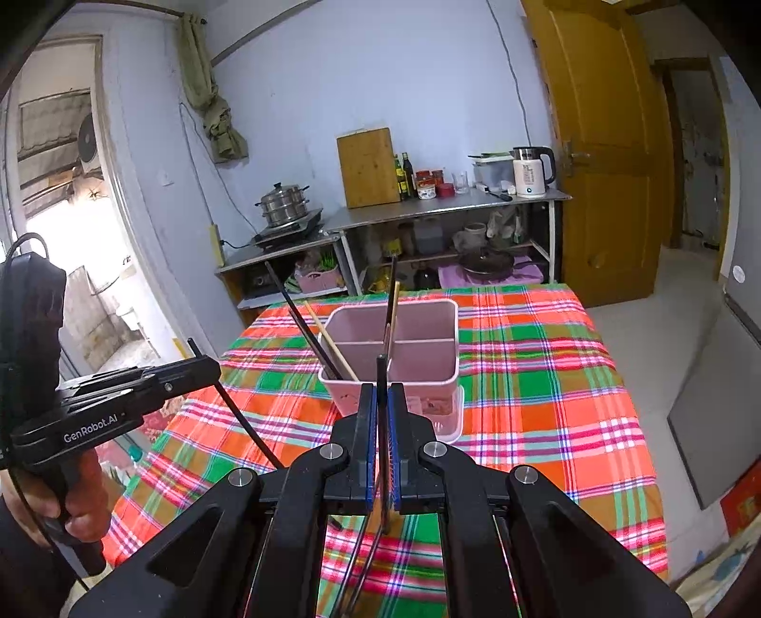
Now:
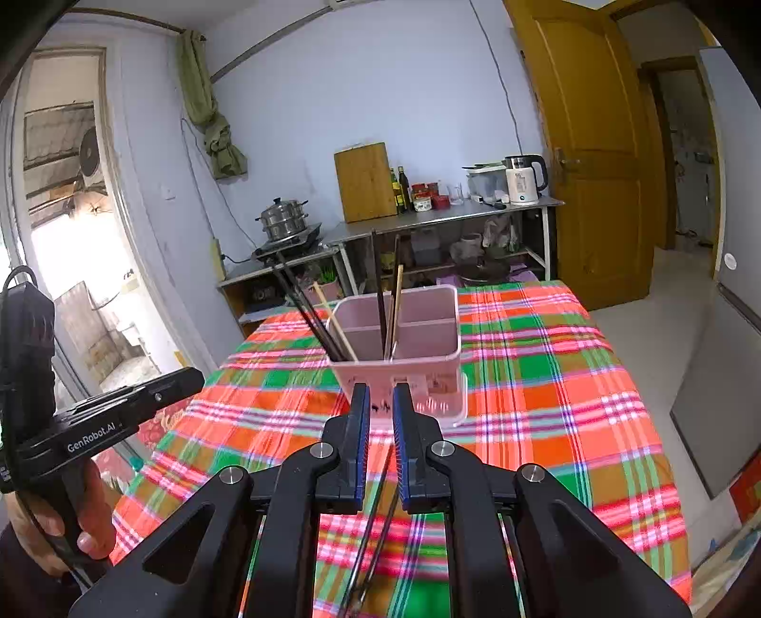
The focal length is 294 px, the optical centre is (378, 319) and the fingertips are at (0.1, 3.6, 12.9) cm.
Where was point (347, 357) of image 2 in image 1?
[340, 371]
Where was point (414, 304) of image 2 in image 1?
[411, 318]
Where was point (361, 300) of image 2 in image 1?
[356, 310]
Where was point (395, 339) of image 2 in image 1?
[391, 355]
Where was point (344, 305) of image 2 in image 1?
[337, 315]
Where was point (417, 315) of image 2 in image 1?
[414, 331]
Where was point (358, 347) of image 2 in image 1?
[351, 362]
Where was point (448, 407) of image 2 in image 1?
[443, 426]
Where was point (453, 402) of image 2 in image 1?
[449, 422]
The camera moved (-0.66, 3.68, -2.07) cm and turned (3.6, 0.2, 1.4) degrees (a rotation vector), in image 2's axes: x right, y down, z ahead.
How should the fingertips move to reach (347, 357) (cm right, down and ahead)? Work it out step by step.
Same point in image 1: (340, 371)
Lens distortion: small
Without the rotation = (340, 371) rotated by (-3.6, -0.2, -1.4) degrees = (340, 391)
Shift in y = 391 - 357 = 34 px
Pixels from centre = 391 - 319 = 72 px
Depth = (focal length * move down - pixels from centre * move ahead) / shift = (294 * 3.68 - 72 * (-2.07)) / 34 = (1081.92 - (-149.04)) / 34 = 1230.96 / 34 = 36.2 cm
Right of the camera = (x - centre x) * depth / focal length = (347 - 378) * 36.2 / 294 = -3.8 cm
Down from the camera = (y - centre y) * depth / focal length = (357 - 319) * 36.2 / 294 = 4.7 cm
From the fingertips = (right, down, depth) - fingertips = (-3.8, 4.7, 36.2) - (0.1, 3.6, 12.9) = (-3.9, 1.1, 23.3) cm
Would the fingertips close on that exact spot? no
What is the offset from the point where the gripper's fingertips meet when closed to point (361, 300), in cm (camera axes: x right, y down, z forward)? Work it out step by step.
Same point in image 1: (356, 310)
Lens distortion: small
Without the rotation = (356, 310) rotated by (-3.6, -0.2, -1.4) degrees = (355, 329)
Shift in y = 329 - 300 = 29 px
Pixels from centre = 329 - 319 = 10 px
Depth = (focal length * move down - pixels from centre * move ahead) / shift = (294 * 3.68 - 10 * (-2.07)) / 29 = (1081.92 - (-20.7)) / 29 = 1102.62 / 29 = 38.0 cm
Right of the camera = (x - centre x) * depth / focal length = (361 - 378) * 38.0 / 294 = -2.2 cm
Down from the camera = (y - centre y) * depth / focal length = (300 - 319) * 38.0 / 294 = -2.5 cm
From the fingertips = (right, down, depth) - fingertips = (-2.2, -2.5, 38.0) - (0.1, 3.6, 12.9) = (-2.3, -6.1, 25.1) cm
Would the fingertips close on that exact spot? no
